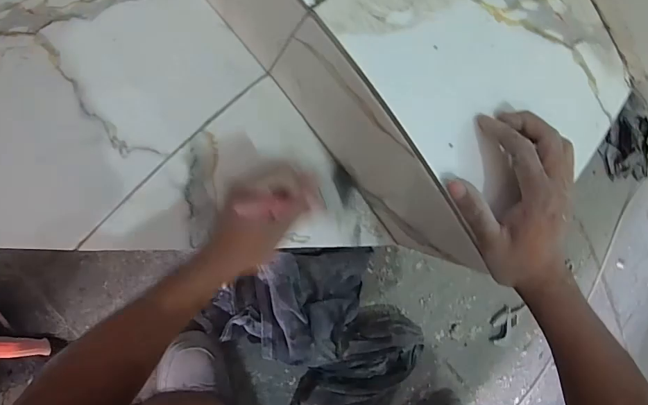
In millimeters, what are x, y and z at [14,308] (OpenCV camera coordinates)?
(-455, 156, 495)

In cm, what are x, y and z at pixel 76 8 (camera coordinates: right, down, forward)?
(-28.2, -22.7, 39.5)

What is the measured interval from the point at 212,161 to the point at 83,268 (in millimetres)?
271

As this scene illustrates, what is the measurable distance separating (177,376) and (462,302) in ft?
1.561

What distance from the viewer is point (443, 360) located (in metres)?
0.694

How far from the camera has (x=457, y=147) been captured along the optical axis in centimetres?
31.7

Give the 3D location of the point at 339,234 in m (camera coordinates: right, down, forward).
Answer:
(0.018, 0.037, 0.497)

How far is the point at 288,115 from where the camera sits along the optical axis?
47.2cm

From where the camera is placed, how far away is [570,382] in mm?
299

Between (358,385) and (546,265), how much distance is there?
40.9 cm

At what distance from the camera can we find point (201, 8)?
439mm

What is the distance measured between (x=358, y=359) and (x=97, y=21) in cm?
56.3

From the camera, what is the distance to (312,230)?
491 mm

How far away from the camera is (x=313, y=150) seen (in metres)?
0.477

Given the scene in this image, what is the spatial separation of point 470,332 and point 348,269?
10.99 inches

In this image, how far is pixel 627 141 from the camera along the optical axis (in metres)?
0.763

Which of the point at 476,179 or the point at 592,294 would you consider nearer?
the point at 476,179

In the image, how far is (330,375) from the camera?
58.6cm

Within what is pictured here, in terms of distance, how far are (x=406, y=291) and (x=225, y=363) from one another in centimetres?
29.8
